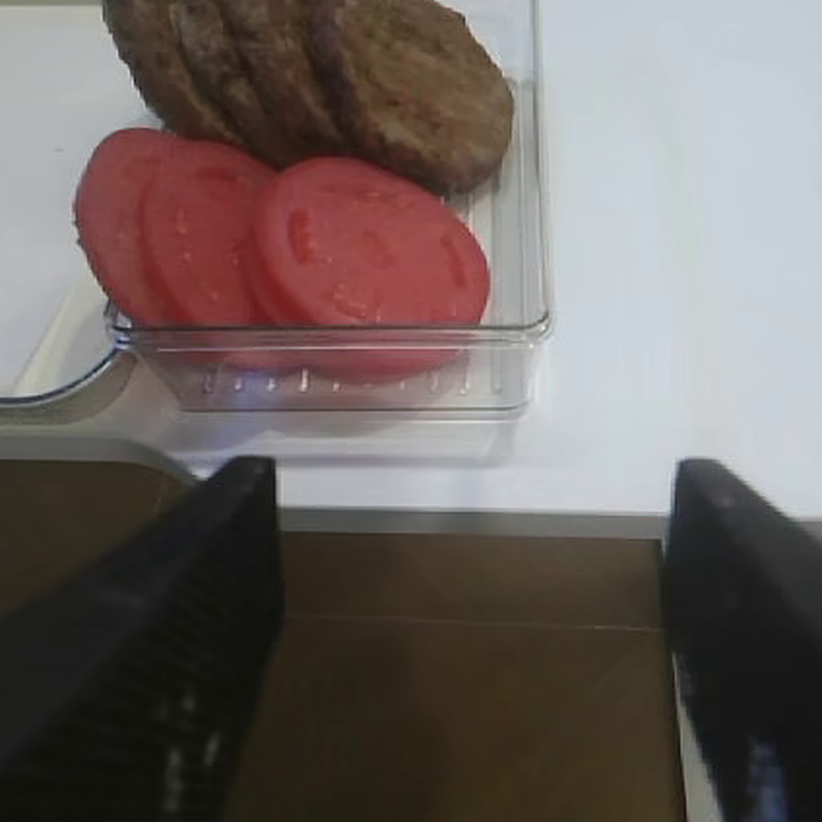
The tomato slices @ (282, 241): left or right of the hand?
Left

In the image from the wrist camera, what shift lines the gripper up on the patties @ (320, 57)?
5.3 centimeters left, 3.5 centimeters up

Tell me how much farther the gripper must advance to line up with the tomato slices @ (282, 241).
Roughly 18.7 centimeters

